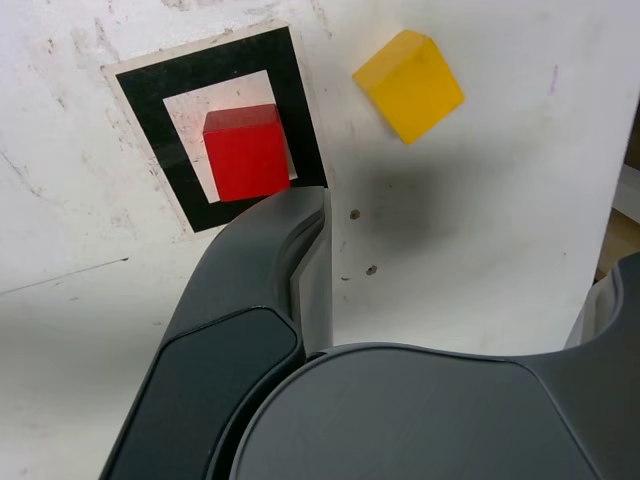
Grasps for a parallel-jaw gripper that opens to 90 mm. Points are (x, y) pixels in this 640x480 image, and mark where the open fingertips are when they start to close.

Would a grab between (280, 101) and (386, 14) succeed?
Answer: No

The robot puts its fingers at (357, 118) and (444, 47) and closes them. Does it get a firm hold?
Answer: Yes

